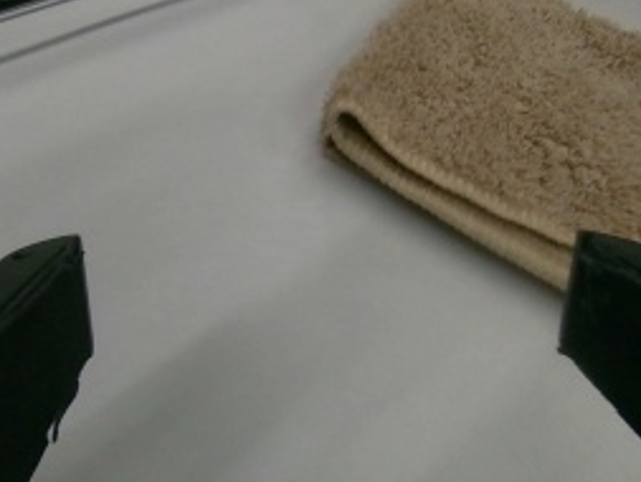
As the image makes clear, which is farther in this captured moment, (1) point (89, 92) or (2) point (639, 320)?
(1) point (89, 92)

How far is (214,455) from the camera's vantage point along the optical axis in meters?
0.129

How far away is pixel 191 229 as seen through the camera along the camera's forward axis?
6.29 inches

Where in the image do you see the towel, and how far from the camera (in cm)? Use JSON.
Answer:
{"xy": [545, 135], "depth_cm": 18.8}

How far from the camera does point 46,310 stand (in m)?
0.073

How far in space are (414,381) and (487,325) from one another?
3.0 centimetres

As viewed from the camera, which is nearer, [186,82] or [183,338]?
[183,338]

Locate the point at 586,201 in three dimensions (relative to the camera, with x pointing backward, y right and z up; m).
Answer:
(-0.175, 0.080, 0.012)

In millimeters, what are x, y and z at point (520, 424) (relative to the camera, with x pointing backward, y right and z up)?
(-151, 52, -48)

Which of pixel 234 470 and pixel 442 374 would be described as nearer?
pixel 234 470

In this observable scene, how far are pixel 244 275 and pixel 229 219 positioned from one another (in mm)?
19

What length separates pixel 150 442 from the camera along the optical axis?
0.127 metres

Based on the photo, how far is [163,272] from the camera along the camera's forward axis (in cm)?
15.0

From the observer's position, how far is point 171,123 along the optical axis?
0.179 m

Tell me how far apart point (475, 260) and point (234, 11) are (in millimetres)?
134

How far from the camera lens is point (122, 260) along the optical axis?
0.150 meters

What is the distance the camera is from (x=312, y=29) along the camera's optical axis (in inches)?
8.68

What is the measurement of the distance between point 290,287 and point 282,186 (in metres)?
0.036
